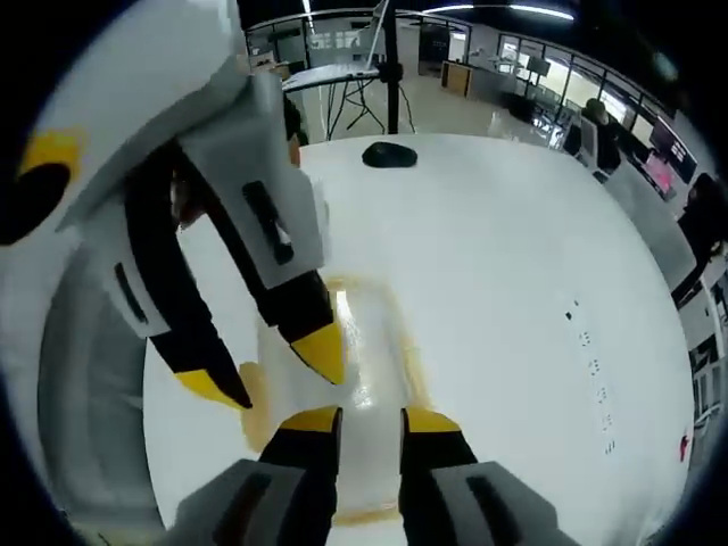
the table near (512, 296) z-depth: 0.253m
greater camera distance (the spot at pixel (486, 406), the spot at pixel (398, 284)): the spot at pixel (398, 284)
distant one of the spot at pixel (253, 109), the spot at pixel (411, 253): the spot at pixel (411, 253)
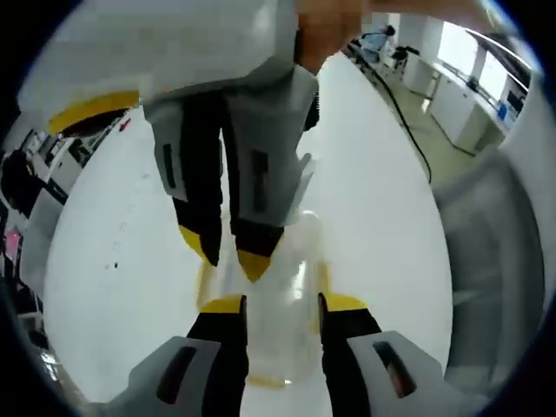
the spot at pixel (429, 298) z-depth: 0.181m
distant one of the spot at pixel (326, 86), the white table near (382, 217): the spot at pixel (326, 86)
